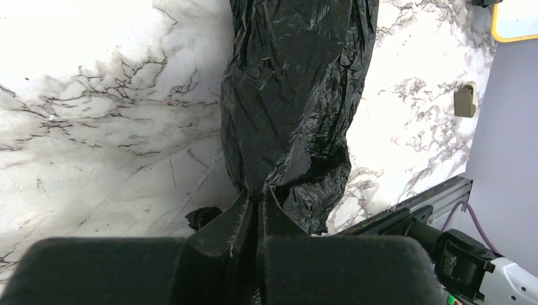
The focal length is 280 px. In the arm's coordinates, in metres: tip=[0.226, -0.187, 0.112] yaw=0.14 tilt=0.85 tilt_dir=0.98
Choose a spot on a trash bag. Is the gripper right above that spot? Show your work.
Trash bag: at (292, 85)
Spot straight below the gripper: (187, 152)
Gap right in the picture: about 0.025 m
Gap up in the picture: about 0.055 m
Picture right, in the arm's axes = (cos(yaw), sin(yaw)) = (cos(0.14), sin(0.14)) = (0.990, 0.140)
Picture up, in the arm's axes = (-sin(yaw), cos(yaw)) = (-0.140, 0.990)
Move = gap right * picture right + gap up * picture up = 0.025 * (0.990, 0.140) + 0.055 * (-0.140, 0.990) = (0.017, 0.058) m
Target = tip + move = (0.226, -0.187) + (0.017, 0.058) = (0.243, -0.129) m
Distance to move = sqrt(0.017^2 + 0.058^2) = 0.060 m
Lined up (within 0.02 m)? 0.060 >= 0.02, so no
